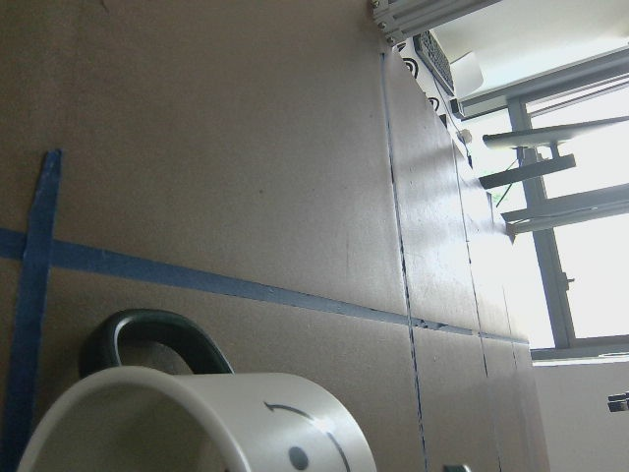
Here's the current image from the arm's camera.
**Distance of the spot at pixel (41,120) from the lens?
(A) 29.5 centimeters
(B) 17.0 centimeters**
B

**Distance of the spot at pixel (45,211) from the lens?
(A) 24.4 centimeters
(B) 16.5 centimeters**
B

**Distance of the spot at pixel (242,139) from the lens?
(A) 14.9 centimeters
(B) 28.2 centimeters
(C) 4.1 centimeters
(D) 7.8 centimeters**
B

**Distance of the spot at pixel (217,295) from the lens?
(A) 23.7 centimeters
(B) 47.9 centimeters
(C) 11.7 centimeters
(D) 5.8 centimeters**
A

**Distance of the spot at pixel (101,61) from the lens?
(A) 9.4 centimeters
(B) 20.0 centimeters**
B

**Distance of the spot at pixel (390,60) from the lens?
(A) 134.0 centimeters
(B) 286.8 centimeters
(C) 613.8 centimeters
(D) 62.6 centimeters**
D

